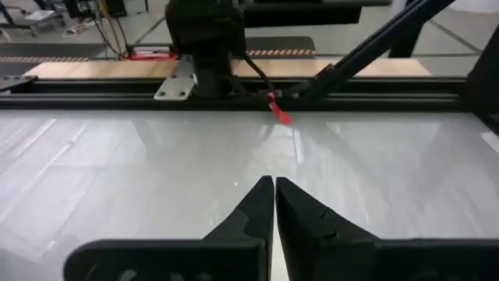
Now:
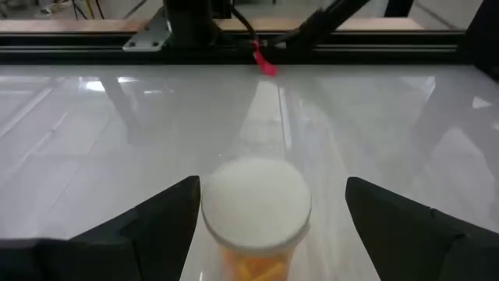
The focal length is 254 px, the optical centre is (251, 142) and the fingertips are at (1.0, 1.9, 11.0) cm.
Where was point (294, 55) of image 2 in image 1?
[306, 104]
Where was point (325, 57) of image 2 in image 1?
[336, 105]
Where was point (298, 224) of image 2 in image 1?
out of view
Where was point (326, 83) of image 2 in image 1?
[336, 128]
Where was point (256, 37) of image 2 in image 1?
[271, 86]
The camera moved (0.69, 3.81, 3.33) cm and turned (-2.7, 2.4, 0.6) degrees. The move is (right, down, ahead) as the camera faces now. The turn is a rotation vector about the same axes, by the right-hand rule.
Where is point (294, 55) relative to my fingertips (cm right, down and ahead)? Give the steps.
Same point in image 1: (306, 104)
Lens distortion: small
Without the rotation = (306, 104) rotated by (2.7, -2.4, -0.6) degrees = (295, 92)
Disparity in y = 92 − 55 = 37 px
Pixels from centre = 92 − 142 = -50 px
Depth = (focal length × move down − pixels from centre × move ahead) / disparity = (254 × 3.81 − (-50) × 3.33) / 37 = (967.74 − (-166.5)) / 37 = 1134.24 / 37 = 30.7 cm
Right of the camera = (x − centre x) × depth / focal length = (294 − 251) × 30.7 / 254 = 5.2 cm
Down from the camera = (y − centre y) × depth / focal length = (55 − 142) × 30.7 / 254 = -10.5 cm
Offset = (right, down, depth) − fingertips = (5.2, -10.5, 30.7) − (1.0, 1.9, 11.0) = (4.2, -12.4, 19.7) cm
If I closed now, would that point be between the fingertips? no
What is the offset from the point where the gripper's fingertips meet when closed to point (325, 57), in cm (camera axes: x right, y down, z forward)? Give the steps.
Same point in image 1: (336, 105)
Lens distortion: small
Without the rotation = (336, 105) rotated by (2.7, -2.4, -0.6) degrees = (325, 92)
Disparity in y = 92 − 57 = 35 px
Pixels from centre = 92 − 142 = -50 px
Depth = (focal length × move down − pixels from centre × move ahead) / disparity = (254 × 3.81 − (-50) × 3.33) / 35 = (967.74 − (-166.5)) / 35 = 1134.24 / 35 = 32.4 cm
Right of the camera ≈ 9.5 cm
Down from the camera ≈ -11.0 cm
Offset = (right, down, depth) − fingertips = (9.5, -11.0, 32.4) − (1.0, 1.9, 11.0) = (8.5, -12.9, 21.4) cm
If I closed now, would that point be between the fingertips? no
